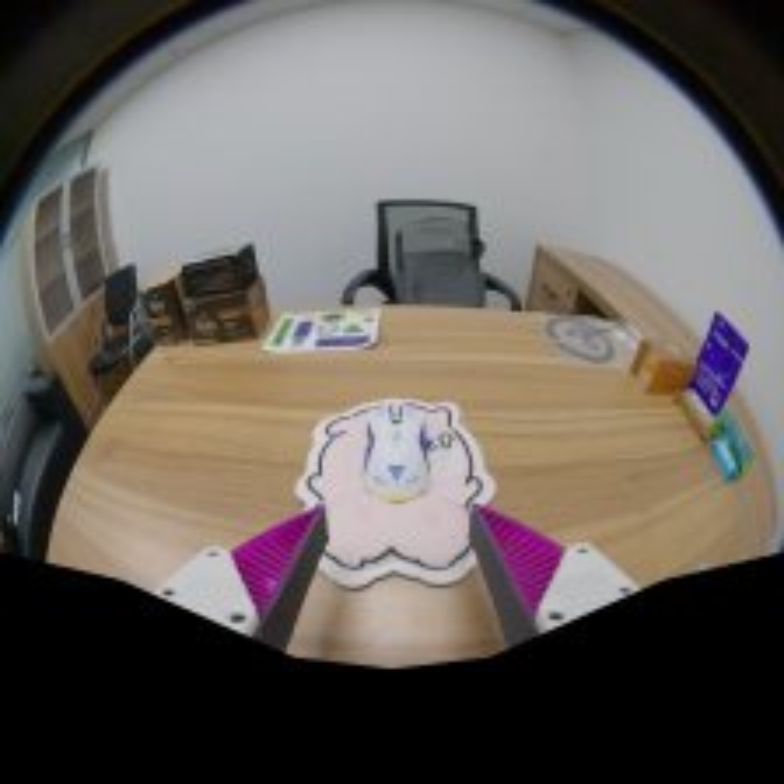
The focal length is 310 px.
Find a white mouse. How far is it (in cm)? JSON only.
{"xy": [397, 456], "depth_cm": 28.2}
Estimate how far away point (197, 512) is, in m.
0.261
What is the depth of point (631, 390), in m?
0.402
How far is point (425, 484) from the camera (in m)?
0.285
